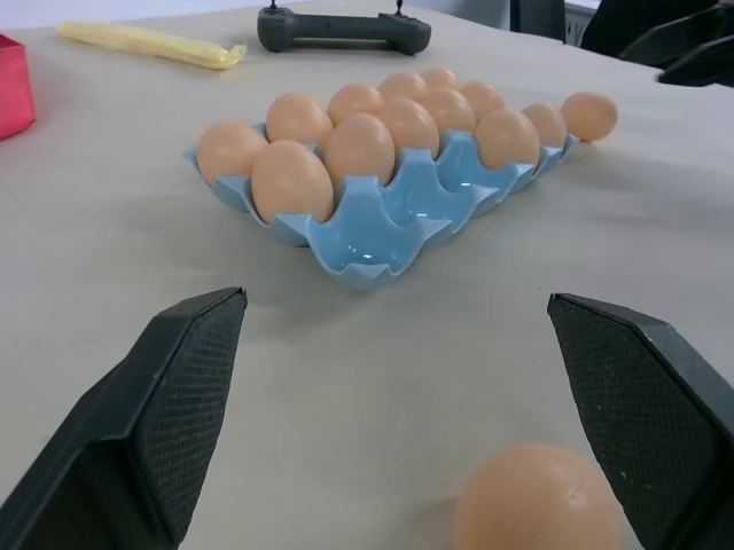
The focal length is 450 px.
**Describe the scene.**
A light blue egg tray holding brown eggs sits on a pale tabletop, with some of its cups empty. One egg lies on the table in front, near the gripper's dark fingers, and another rests beyond the tray. In the background are a dark controller-like device, a yellow plastic-looking item and part of a red object.

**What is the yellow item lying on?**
The pale tabletop

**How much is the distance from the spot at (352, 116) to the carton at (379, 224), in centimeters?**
6.3

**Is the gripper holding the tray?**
No, the gripper isn't holding the tray.

